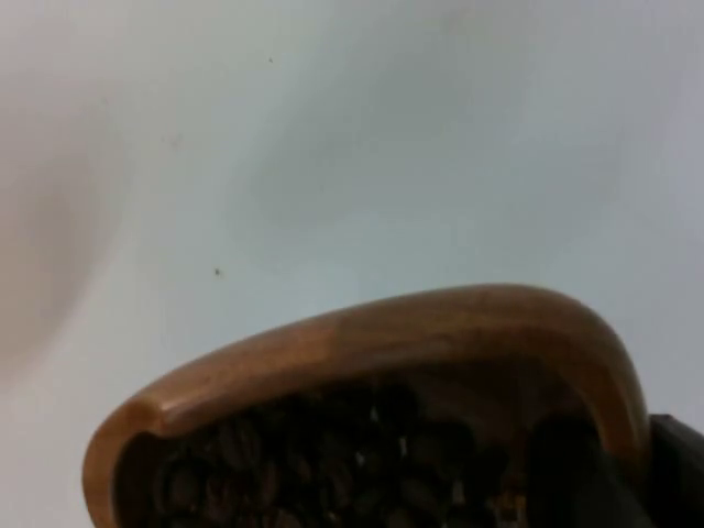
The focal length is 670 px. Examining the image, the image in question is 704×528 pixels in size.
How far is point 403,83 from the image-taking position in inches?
12.91

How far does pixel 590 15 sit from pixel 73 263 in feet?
0.91

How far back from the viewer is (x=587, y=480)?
0.306 ft

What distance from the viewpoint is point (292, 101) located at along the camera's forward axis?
32.6cm

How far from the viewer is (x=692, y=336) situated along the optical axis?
334mm

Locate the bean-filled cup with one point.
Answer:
[375, 407]

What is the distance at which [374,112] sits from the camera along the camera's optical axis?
0.33 m

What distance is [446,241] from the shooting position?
32.9 cm

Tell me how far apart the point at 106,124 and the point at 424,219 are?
15.9 centimetres

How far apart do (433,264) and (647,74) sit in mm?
141

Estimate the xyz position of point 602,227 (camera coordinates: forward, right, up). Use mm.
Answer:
(332, 124, 28)

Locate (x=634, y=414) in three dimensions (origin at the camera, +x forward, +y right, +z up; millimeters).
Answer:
(99, 42, -19)

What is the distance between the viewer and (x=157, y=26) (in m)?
0.32

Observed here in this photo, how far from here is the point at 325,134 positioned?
0.33 metres

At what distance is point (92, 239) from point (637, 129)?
10.62 inches
